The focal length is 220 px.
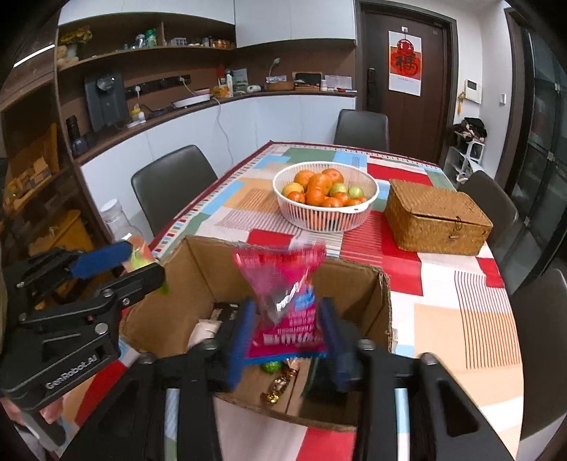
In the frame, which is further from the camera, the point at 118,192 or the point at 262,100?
the point at 262,100

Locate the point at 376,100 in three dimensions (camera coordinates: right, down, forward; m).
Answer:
(0.883, -1.414, 1.670)

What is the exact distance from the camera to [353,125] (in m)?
1.334

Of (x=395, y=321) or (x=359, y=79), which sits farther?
(x=359, y=79)

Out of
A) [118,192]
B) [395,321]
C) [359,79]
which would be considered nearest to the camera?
[395,321]

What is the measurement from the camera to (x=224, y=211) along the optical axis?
1.835 ft

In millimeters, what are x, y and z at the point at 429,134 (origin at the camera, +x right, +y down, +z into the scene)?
(1464, -1131, 1683)

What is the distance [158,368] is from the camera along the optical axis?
6.1cm

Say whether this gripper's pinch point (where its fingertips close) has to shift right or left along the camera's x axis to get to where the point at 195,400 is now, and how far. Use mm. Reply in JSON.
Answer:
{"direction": "left", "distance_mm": 28}

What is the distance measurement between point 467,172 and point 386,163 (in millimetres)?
1295

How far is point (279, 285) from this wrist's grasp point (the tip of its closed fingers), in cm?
2.2

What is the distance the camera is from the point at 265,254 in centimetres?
11.8

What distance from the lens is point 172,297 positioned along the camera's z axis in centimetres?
22.9

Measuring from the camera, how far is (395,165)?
791 millimetres

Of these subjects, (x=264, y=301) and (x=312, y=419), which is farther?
(x=312, y=419)

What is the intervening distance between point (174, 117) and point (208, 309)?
1125mm

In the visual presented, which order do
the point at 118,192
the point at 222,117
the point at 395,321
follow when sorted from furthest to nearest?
the point at 222,117 > the point at 118,192 > the point at 395,321

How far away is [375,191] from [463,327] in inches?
13.82

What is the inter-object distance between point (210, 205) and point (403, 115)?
6.921ft

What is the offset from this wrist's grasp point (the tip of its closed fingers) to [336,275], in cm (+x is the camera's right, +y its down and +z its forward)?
(4.9, -0.6, 8.4)

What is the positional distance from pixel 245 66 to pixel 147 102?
3.700 ft

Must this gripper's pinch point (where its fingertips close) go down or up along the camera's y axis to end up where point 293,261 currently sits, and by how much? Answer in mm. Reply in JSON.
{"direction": "up", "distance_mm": 28}

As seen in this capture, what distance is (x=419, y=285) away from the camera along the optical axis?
13.70 inches

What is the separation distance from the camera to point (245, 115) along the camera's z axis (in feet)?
5.224

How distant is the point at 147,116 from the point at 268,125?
1064 millimetres

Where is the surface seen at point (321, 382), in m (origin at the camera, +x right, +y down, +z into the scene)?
(0.045, 0.178, 0.240)

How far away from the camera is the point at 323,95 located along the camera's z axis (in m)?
1.453
